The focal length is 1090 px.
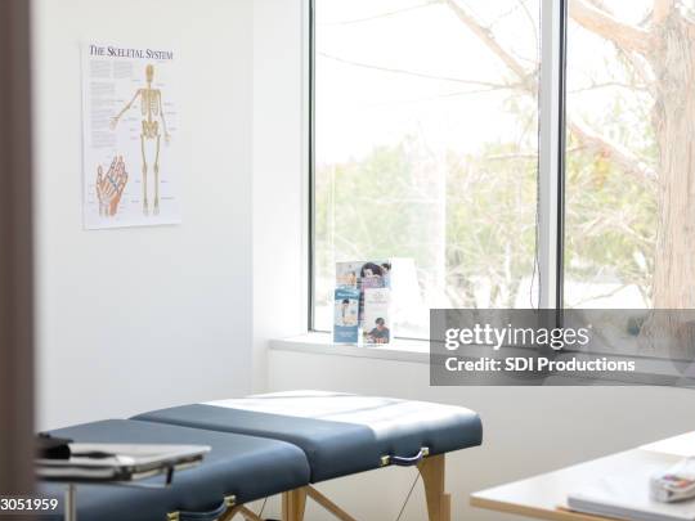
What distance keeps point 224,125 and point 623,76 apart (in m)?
1.46

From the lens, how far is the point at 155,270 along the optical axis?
3.83m

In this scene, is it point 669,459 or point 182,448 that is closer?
point 182,448

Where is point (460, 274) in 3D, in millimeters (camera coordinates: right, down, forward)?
(419, 53, 4031)

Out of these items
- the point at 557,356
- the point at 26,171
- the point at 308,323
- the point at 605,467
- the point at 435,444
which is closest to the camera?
the point at 26,171

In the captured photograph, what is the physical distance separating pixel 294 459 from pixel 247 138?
1790 millimetres

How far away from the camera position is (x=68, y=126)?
353cm

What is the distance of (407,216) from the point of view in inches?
165

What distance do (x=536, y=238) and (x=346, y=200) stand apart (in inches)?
34.9

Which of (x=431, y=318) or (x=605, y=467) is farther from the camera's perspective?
(x=431, y=318)

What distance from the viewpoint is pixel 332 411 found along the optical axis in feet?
10.5

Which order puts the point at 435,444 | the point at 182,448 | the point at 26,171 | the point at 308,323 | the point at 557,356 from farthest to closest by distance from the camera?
the point at 308,323, the point at 557,356, the point at 435,444, the point at 182,448, the point at 26,171

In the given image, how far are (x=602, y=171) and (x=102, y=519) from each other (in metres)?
2.12

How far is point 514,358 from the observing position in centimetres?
380

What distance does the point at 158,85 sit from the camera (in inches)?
150

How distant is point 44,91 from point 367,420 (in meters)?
1.47

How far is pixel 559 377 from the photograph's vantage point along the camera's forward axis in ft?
11.8

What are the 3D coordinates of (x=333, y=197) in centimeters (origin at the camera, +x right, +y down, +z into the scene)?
(-5, -26, 440)

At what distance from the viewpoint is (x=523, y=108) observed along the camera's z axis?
382 cm

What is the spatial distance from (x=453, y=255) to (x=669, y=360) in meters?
0.92

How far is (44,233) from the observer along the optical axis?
3.46m

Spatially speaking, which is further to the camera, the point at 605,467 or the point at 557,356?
the point at 557,356

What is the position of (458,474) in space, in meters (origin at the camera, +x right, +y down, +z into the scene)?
(0.39, 0.75, 3.79)
